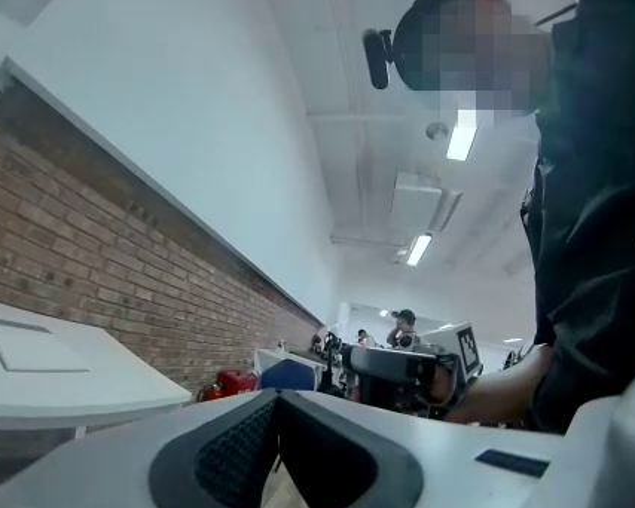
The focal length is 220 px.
Q1. Find the distance between the brick wall near <84, 260> and the camera. Round it.
A1. 0.6 m

